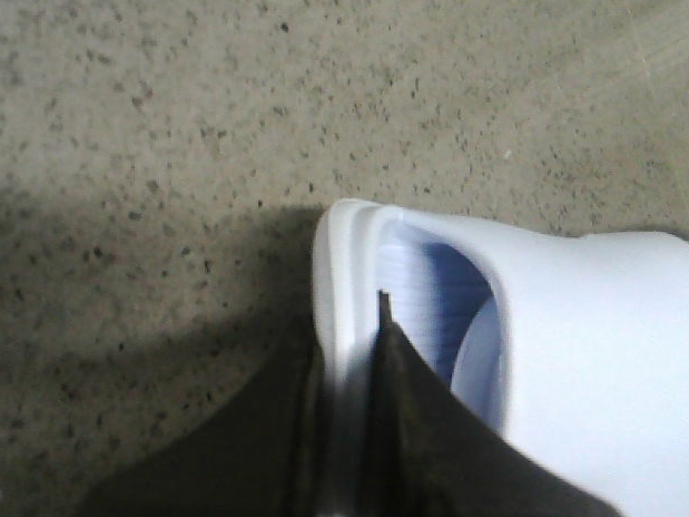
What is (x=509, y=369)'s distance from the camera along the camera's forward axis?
0.495 feet

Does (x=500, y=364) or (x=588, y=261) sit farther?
(x=588, y=261)

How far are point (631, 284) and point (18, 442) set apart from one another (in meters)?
0.178

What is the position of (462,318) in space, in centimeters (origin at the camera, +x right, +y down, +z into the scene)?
(3.7, 1.8, 17.0)

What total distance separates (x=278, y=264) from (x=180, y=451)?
0.290ft

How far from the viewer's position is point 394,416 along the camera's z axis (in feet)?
0.284

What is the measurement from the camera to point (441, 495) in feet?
0.204

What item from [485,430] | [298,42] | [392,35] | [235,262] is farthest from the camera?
[392,35]

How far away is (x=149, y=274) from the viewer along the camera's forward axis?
0.133 metres

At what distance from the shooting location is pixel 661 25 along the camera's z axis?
0.374 m

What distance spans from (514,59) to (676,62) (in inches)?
7.65

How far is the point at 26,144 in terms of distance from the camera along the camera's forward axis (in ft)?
0.407

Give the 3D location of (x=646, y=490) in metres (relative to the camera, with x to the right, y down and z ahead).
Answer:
(0.102, 0.079, 0.189)

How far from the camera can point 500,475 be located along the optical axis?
2.62 inches

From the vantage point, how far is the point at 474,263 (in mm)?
155

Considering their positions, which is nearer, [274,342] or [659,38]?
[274,342]

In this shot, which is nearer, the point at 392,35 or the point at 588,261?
the point at 588,261

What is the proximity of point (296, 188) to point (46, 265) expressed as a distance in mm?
70

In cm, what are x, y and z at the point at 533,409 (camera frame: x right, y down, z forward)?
(5.3, 4.2, 15.6)

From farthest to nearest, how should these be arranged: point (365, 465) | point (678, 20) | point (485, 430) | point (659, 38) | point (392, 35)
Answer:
point (678, 20), point (659, 38), point (392, 35), point (365, 465), point (485, 430)

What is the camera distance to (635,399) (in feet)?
0.575

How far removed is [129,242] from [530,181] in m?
0.170

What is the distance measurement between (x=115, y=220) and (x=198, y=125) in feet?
0.119
